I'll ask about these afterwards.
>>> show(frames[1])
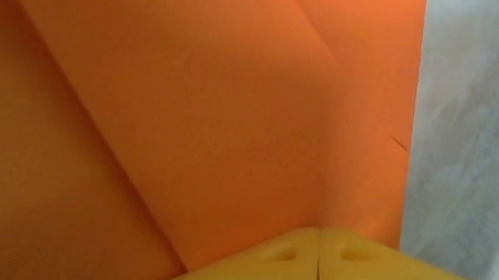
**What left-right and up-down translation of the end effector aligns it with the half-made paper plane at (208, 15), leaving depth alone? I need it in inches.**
left 0.6 inches / up 1.9 inches

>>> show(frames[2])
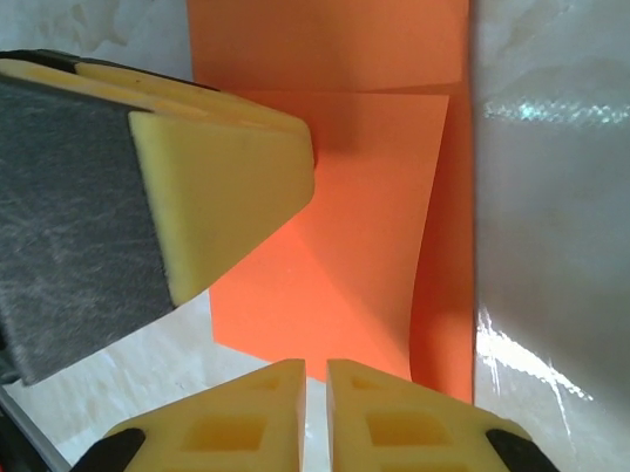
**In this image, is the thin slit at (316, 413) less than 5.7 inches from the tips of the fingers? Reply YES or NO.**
YES

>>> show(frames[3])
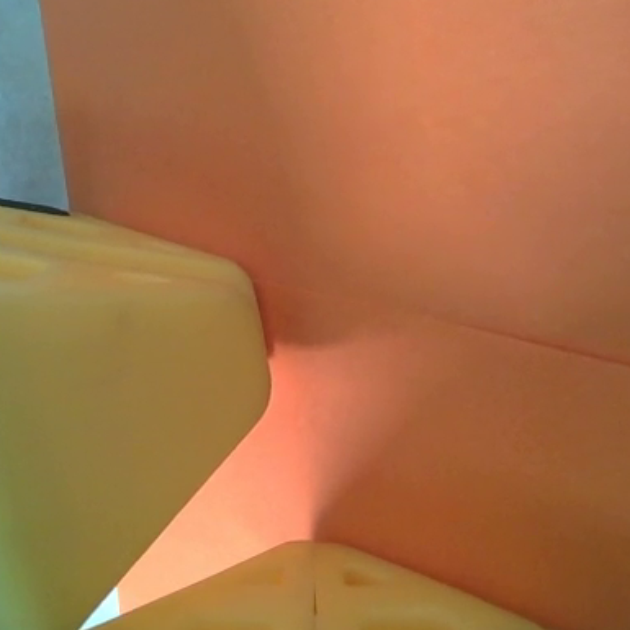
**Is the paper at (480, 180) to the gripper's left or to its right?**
right

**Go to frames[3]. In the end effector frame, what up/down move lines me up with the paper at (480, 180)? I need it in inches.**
up 2.3 inches

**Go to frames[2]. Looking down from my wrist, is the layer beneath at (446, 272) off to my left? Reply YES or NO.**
NO

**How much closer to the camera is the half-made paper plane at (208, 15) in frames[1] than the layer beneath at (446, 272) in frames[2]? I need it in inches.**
1.7 inches

